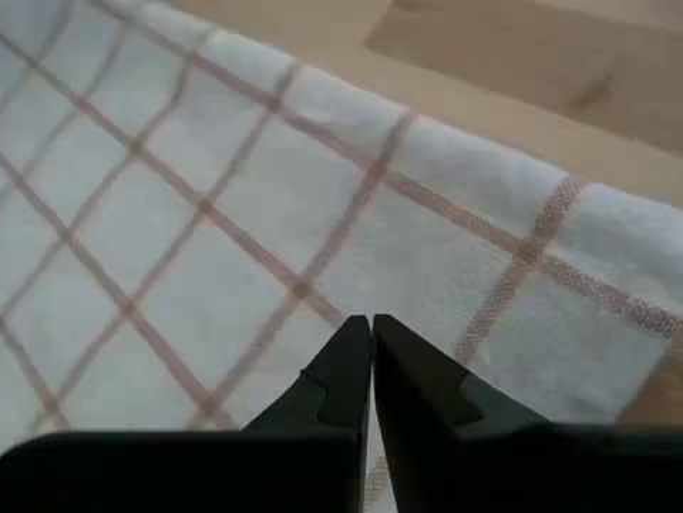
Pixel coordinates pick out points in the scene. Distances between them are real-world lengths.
The distance of the spot at (662, 147) from the spot at (71, 275) is about 10.1 in.
Between the spot at (289, 308) and the spot at (46, 285), the lens is nearest to the spot at (289, 308).
The spot at (662, 147) is at a depth of 6.1 in.
Looking through the camera, the spot at (384, 126) is about 7.6 in away.
Of the spot at (71, 275) and the spot at (594, 91), the one sitting further away is the spot at (71, 275).
The spot at (262, 258) has a depth from the camera of 7.6 in.
Straight-line distance, the spot at (594, 91) to the spot at (262, 258): 5.5 in.
